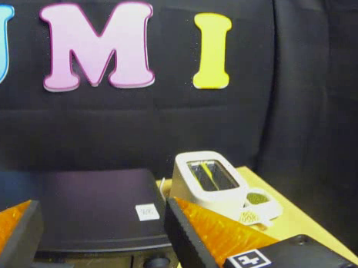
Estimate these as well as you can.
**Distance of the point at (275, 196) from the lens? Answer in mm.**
662

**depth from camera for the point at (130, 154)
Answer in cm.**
88.5

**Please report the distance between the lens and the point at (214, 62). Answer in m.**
0.938

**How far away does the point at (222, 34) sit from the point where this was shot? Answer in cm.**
92.3

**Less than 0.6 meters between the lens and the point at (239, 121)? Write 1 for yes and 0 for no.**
0

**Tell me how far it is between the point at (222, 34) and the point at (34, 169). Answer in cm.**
90.6

